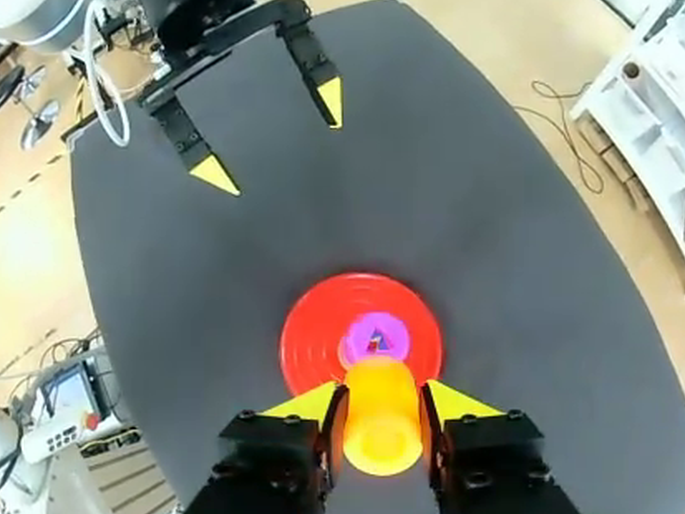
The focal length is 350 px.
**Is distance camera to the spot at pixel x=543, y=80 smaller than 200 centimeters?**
yes

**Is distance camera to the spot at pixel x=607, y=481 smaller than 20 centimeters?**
no

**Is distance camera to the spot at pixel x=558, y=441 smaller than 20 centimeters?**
no

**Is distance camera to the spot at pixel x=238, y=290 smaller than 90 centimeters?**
yes

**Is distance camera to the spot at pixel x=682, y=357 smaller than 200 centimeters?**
yes

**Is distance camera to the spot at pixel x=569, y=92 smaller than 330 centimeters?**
yes

